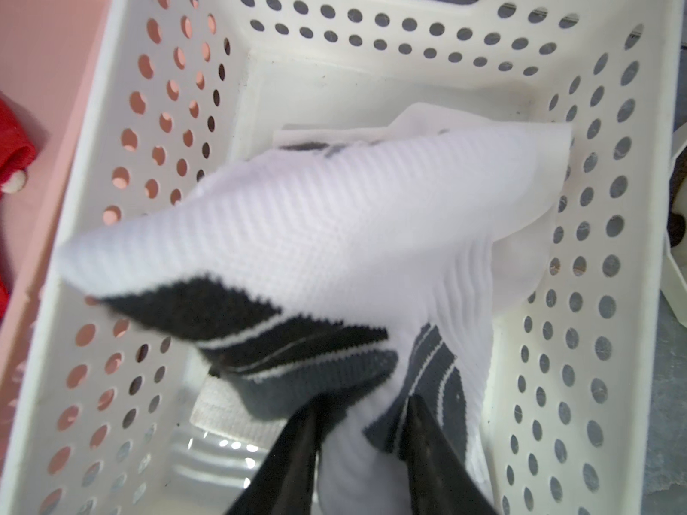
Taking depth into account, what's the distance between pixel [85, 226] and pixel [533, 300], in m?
0.204 m
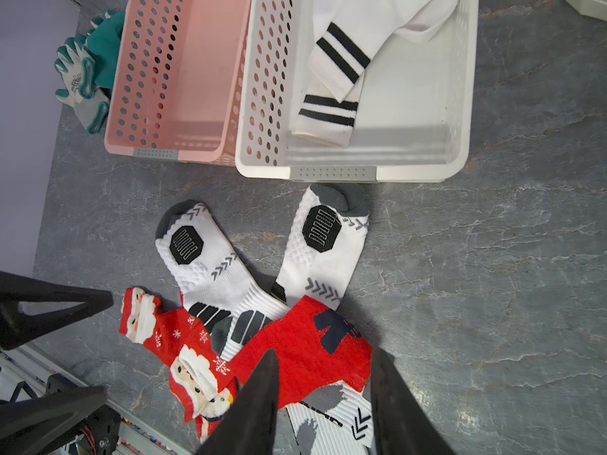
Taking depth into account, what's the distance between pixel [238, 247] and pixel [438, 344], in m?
0.265 m
